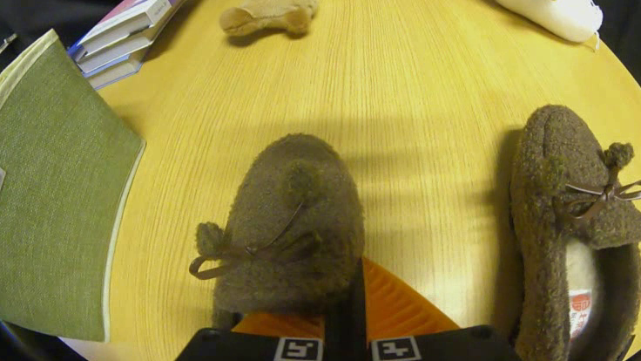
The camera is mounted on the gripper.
- deeper object, the surface at <254, 334> vs the surface at <576, 146>: The surface at <576, 146>.
- the surface at <127, 163> compared to the surface at <535, 199>, nearer: The surface at <535, 199>.
- greater camera distance (the surface at <416, 330>, the surface at <394, 39>): The surface at <394, 39>.
- the surface at <127, 163> to the surface at <418, 303> straight line: 28.5 centimetres.
- distance between the surface at <254, 334> and the surface at <535, 199>: 15.8 centimetres.
- depth at the surface at <418, 303>: 10.1 centimetres.
- distance the surface at <576, 146> to the surface at <394, 39>: 24.3 centimetres.
